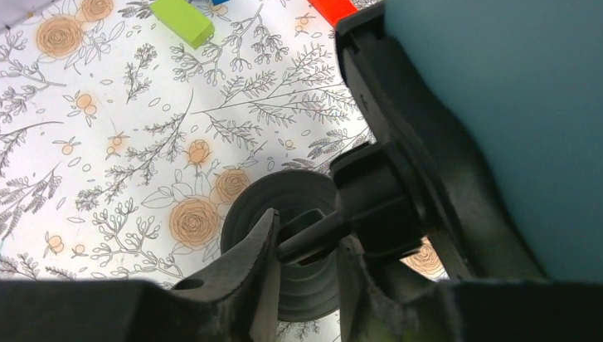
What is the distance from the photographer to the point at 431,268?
0.904 ft

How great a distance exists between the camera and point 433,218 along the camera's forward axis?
3.43 inches

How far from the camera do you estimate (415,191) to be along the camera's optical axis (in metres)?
0.09

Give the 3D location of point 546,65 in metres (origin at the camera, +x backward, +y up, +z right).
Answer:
(-0.060, 0.018, 0.042)

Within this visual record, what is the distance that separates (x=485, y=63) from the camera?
0.07 metres

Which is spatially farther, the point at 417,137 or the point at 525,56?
the point at 417,137

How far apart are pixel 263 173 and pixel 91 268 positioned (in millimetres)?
149

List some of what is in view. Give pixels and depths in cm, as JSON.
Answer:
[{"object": "phone stand", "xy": [247, 207], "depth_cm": 27.3}, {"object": "teal phone", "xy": [536, 94], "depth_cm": 6.3}]

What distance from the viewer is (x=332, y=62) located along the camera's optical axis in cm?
31.0

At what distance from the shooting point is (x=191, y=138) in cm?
29.6

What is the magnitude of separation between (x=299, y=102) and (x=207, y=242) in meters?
0.14

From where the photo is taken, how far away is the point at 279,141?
296 mm

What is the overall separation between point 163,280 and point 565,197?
27.1cm

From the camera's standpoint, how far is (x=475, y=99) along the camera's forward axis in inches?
3.02

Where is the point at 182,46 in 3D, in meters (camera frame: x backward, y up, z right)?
(-0.313, 0.108, -0.103)

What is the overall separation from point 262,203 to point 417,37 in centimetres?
20.2

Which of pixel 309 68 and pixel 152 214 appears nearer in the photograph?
pixel 152 214

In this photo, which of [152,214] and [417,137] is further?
[152,214]
